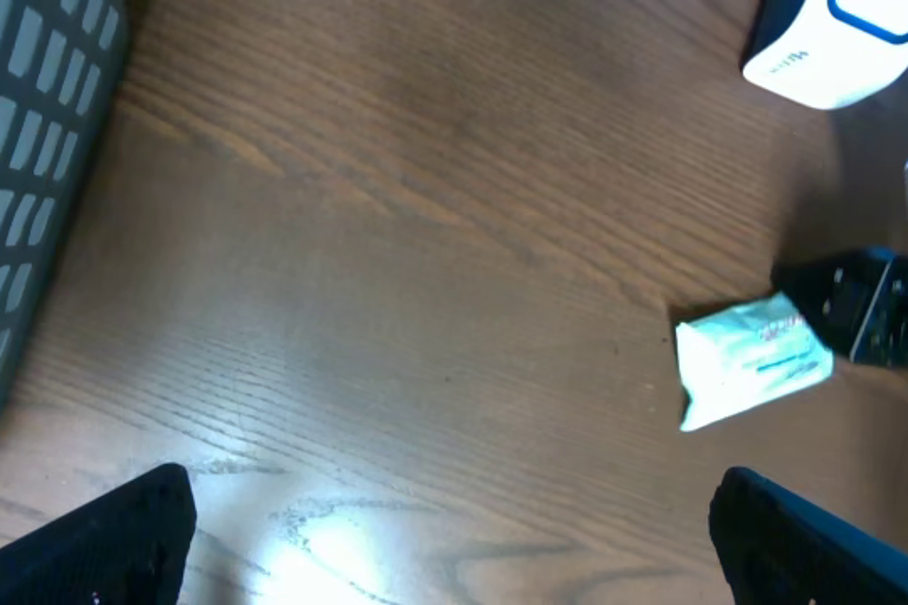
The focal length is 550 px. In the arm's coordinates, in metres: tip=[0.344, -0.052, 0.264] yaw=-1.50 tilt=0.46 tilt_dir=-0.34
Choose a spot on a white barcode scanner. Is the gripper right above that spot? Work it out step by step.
White barcode scanner: pixel (836, 47)
Going straight down, the gripper lands at: (365, 337)
Error right in the picture ≈ 0.298 m
Error up in the picture ≈ 0.194 m
Picture right, in the arm's axes = (cos(yaw), sin(yaw)) = (cos(-1.50), sin(-1.50)) = (0.071, -0.997)
Picture up, in the arm's axes = (-sin(yaw), cos(yaw)) = (0.997, 0.071)
Move = error right · picture right + error up · picture up = 0.298 · (0.071, -0.997) + 0.194 · (0.997, 0.071) = (0.215, -0.283) m
Target = tip + move = (0.344, -0.052) + (0.215, -0.283) = (0.559, -0.335) m
Distance to move = √(0.215² + (-0.283)²) = 0.355 m
Lined up (within 0.02 m)? 0.355 ≥ 0.02, so no
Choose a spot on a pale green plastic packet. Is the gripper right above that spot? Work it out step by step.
Pale green plastic packet: pixel (754, 355)
Going straight down, the gripper lands at: (365, 337)
Error right in the picture ≈ 0.287 m
Error up in the picture ≈ -0.013 m
Picture right, in the arm's axes = (cos(yaw), sin(yaw)) = (cos(-1.50), sin(-1.50)) = (0.071, -0.997)
Picture up, in the arm's axes = (-sin(yaw), cos(yaw)) = (0.997, 0.071)
Move = error right · picture right + error up · picture up = 0.287 · (0.071, -0.997) + (-0.013) · (0.997, 0.071) = (0.007, -0.287) m
Target = tip + move = (0.344, -0.052) + (0.007, -0.287) = (0.351, -0.339) m
Distance to move = √(0.007² + (-0.287)²) = 0.287 m
Lined up (within 0.02 m)? 0.287 ≥ 0.02, so no
